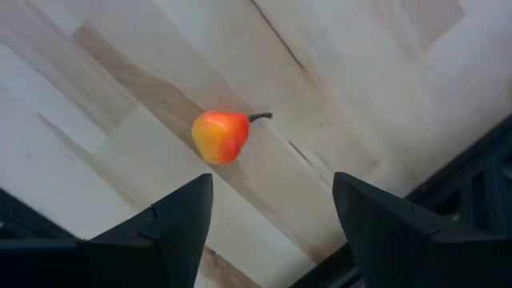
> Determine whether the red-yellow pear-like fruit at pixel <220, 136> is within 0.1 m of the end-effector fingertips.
yep
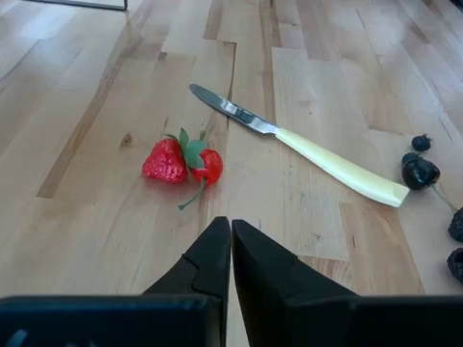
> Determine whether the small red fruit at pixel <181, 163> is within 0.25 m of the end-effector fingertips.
yep
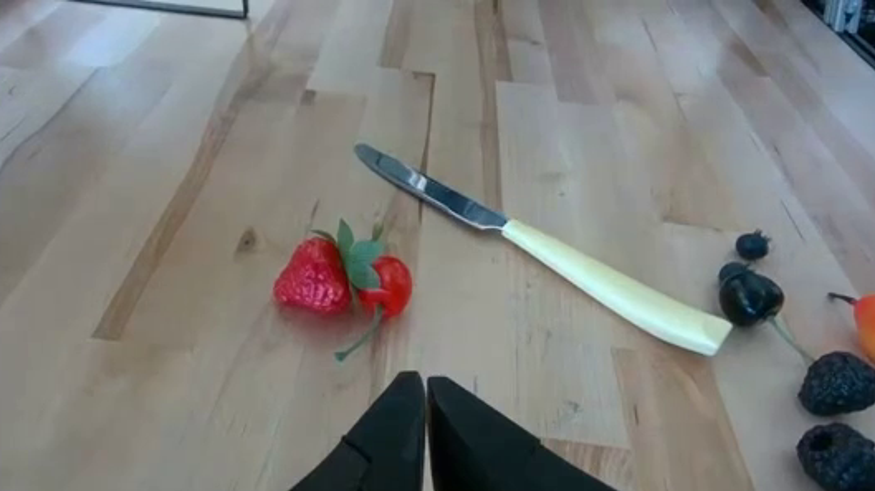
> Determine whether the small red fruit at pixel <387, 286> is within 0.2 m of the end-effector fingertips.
yep
